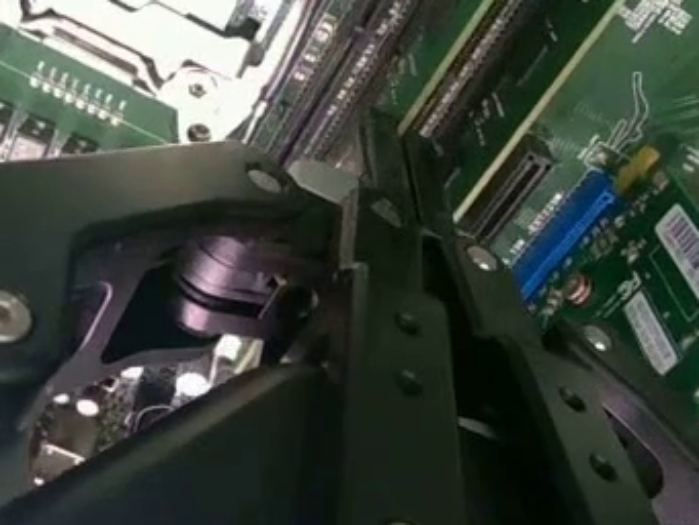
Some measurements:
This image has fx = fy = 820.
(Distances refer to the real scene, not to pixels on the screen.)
the point at (320, 310) ↔ the point at (410, 485) distance:
3.6 centimeters
the point at (19, 448) ↔ the point at (378, 119) distance:
10.7 centimeters
the point at (679, 474) ↔ the point at (648, 452) distance:
0.5 centimeters
